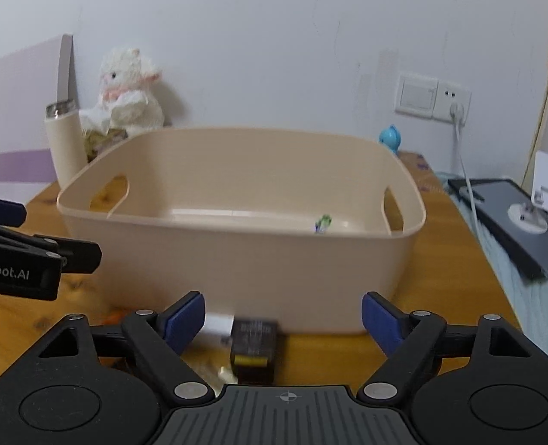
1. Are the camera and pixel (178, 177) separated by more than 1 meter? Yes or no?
No
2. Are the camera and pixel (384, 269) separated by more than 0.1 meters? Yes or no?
Yes
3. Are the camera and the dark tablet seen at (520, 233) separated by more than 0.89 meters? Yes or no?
No
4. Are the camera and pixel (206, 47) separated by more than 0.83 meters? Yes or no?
No
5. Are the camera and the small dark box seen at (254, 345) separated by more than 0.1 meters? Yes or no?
Yes
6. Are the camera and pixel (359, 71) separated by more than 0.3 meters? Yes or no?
Yes
